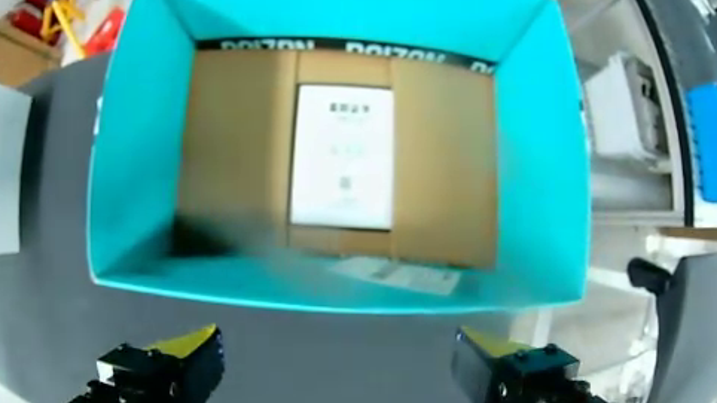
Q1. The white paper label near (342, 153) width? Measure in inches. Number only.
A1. 4.4

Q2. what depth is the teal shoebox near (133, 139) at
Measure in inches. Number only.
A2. 9.4

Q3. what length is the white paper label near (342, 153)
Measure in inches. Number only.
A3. 6.4

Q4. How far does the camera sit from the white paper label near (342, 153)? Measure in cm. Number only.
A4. 34.8

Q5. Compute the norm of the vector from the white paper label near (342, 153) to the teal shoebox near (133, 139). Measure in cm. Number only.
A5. 22.3

